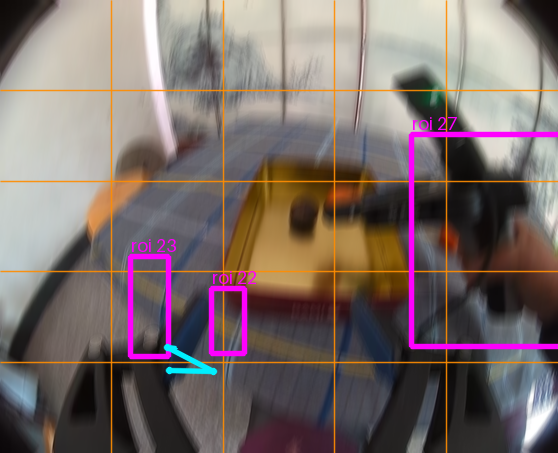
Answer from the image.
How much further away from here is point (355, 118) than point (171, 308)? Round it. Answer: Roughly 68 cm
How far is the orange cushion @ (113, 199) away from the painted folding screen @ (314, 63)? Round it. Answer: Roughly 114 cm
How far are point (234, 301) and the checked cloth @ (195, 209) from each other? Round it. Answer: Roughly 20 cm
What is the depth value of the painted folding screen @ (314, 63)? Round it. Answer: Roughly 84 cm
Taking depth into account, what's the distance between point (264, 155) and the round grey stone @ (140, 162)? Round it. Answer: Roughly 136 cm
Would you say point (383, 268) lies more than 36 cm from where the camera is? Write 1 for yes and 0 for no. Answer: 0
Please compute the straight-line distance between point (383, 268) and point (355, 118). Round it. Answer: Roughly 94 cm
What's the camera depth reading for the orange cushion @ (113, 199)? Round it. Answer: Roughly 67 cm
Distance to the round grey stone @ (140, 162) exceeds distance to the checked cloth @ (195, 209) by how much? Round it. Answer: Roughly 96 cm
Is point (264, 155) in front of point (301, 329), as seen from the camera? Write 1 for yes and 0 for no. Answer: 0
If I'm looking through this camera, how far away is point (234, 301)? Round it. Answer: Roughly 19 cm
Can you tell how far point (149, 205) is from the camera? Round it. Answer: Roughly 34 cm
